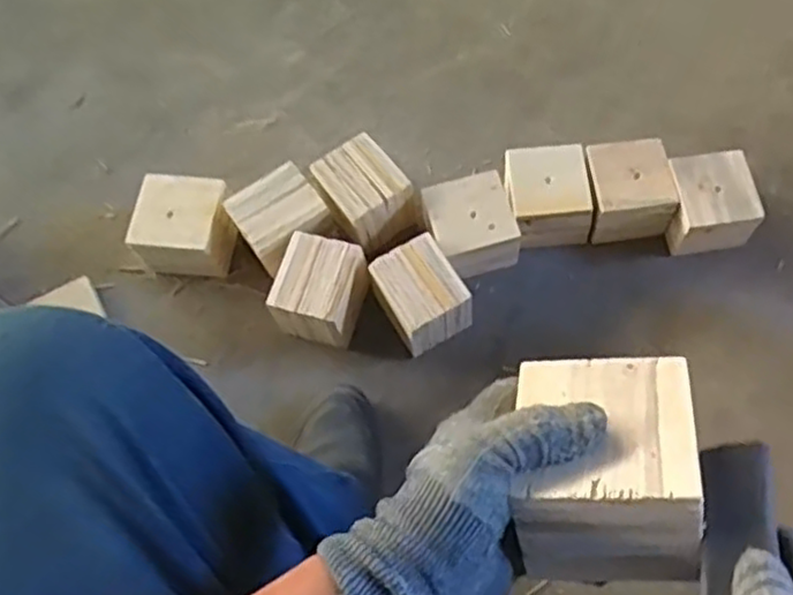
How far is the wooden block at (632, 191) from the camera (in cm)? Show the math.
Edges: (631, 140), (631, 239)
Actual size ≈ 12.1 cm
Size in the image = 239 - 140 = 99 px
Focal length ≈ 770 px
Depth = focal length · actual size / size in the image = 770 · 12.1 / 99 = 94.1 cm
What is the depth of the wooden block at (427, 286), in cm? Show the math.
Edges: (395, 247), (449, 338)
Actual size ≈ 11.9 cm
Size in the image = √((449 - 395)² + (338 - 247)²) = 106 px
Depth = focal length · actual size / size in the image = 770 · 11.9 / 106 = 86.4 cm
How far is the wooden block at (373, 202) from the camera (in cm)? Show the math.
Edges: (342, 144), (400, 240)
Actual size ≈ 13.5 cm
Size in the image = √((400 - 342)² + (240 - 144)²) = 112 px
Depth = focal length · actual size / size in the image = 770 · 13.5 / 112 = 92.8 cm
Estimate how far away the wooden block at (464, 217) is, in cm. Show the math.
Edges: (459, 178), (488, 272)
Actual size ≈ 11.7 cm
Size in the image = √((488 - 459)² + (272 - 178)²) = 98 px
Depth = focal length · actual size / size in the image = 770 · 11.7 / 98 = 91.9 cm
